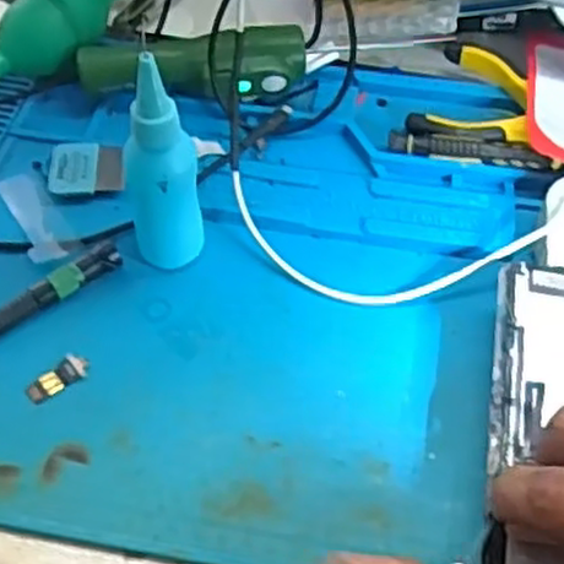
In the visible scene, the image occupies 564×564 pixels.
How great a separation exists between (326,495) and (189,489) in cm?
6.0

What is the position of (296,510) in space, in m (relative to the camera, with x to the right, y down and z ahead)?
(0.006, 0.097, 0.378)

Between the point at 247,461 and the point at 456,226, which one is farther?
the point at 456,226

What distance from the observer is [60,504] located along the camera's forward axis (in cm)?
37.8

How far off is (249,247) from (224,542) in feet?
0.521

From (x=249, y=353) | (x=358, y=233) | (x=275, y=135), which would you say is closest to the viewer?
(x=249, y=353)

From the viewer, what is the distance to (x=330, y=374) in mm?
419

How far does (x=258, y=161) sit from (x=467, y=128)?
4.91 inches

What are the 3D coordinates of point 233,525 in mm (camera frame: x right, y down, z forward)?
(-21, 102, 373)

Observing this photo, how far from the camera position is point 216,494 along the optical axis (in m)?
0.382

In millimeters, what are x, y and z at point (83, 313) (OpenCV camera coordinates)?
(-99, 16, 435)

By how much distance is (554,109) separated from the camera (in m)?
0.506

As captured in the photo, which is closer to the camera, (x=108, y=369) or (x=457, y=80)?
(x=108, y=369)

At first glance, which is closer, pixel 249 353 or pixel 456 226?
pixel 249 353

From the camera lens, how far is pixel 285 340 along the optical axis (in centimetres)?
43.1

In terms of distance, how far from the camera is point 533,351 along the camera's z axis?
1.296 ft

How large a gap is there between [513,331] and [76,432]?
0.672 ft

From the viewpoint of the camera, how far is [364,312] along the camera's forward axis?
17.37 inches

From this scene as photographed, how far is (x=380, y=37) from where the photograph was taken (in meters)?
0.528

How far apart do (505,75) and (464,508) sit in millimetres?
276

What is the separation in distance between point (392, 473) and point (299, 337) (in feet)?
0.266

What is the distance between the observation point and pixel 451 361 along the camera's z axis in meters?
0.422

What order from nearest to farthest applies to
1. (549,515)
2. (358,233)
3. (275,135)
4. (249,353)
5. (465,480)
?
(549,515), (465,480), (249,353), (358,233), (275,135)
